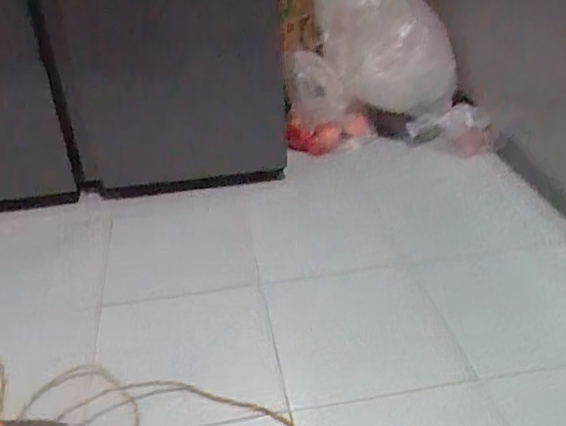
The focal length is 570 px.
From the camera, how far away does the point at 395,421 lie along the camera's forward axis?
3.114 feet

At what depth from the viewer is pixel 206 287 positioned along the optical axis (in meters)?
1.130

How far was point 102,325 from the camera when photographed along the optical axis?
1145 mm

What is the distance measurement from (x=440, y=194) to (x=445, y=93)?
0.294m

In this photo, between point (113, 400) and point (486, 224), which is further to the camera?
point (486, 224)

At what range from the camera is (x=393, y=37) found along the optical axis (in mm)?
1492

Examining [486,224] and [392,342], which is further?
[486,224]

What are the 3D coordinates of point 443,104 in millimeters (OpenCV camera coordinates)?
(438, -297, 1554)

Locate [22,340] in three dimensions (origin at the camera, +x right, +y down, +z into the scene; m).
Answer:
(-0.541, 0.265, 1.185)

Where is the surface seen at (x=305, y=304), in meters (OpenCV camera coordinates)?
(0.047, 0.186, 1.160)

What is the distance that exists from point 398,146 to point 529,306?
23.20 inches

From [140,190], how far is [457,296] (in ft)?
2.533

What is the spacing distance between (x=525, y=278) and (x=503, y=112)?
1.747 feet

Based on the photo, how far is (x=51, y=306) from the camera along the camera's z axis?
46.10 inches

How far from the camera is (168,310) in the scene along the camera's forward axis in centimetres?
113.5

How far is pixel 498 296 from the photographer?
122.2cm

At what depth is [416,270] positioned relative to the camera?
1.198 meters

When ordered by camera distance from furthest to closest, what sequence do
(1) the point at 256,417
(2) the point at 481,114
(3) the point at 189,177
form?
(2) the point at 481,114 > (3) the point at 189,177 > (1) the point at 256,417

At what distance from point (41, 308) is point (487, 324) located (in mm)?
944

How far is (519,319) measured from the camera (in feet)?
3.993

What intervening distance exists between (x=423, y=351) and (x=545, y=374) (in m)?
0.308

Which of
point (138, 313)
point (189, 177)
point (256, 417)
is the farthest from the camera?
point (189, 177)

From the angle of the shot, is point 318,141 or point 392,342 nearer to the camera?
point 392,342
